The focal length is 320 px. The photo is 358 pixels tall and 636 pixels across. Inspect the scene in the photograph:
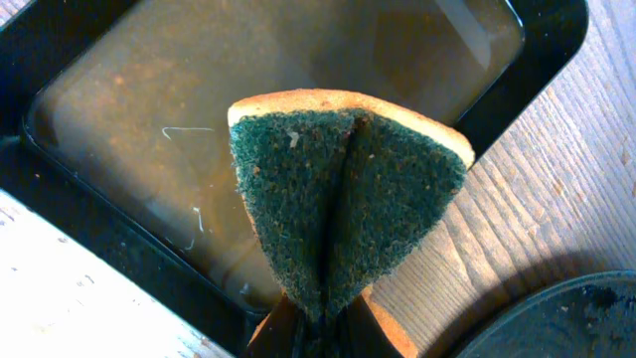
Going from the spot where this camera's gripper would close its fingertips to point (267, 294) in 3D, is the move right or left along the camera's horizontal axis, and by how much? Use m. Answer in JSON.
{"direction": "left", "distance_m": 0.032}

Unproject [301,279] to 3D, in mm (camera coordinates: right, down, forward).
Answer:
(-4, 22, 71)

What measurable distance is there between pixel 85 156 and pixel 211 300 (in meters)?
0.10

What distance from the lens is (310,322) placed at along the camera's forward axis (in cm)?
7.2

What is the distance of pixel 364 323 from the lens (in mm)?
66

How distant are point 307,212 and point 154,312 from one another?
0.17 metres

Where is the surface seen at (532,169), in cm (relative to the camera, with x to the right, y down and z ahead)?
(15.7, -0.8, 23.7)

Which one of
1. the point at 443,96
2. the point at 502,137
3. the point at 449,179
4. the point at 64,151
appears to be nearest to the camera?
the point at 449,179

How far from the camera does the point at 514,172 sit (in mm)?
234

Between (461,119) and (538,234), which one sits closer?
(461,119)

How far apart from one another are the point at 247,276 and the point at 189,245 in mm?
39

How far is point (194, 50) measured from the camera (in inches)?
6.71

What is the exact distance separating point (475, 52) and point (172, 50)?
7.18 inches

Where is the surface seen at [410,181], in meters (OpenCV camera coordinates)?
(0.019, 0.000, 0.067)

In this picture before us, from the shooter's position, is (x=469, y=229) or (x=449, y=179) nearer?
(x=449, y=179)

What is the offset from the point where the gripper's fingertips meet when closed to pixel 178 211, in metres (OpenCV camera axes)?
(-0.078, -0.016, 0.085)

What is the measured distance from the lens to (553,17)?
190mm

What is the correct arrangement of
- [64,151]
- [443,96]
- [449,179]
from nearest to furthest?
[449,179], [64,151], [443,96]

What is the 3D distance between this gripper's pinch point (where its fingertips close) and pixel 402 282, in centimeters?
14.8

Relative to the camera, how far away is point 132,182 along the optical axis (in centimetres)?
17.2

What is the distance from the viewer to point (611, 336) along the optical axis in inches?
10.77

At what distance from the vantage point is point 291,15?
179 millimetres

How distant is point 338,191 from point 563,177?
251mm

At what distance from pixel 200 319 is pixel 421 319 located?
0.16 m

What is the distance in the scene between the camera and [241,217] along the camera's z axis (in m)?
0.19

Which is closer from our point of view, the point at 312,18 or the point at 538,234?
the point at 312,18

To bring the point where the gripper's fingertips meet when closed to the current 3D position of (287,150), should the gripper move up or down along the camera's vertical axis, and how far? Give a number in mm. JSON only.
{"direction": "up", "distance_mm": 40}
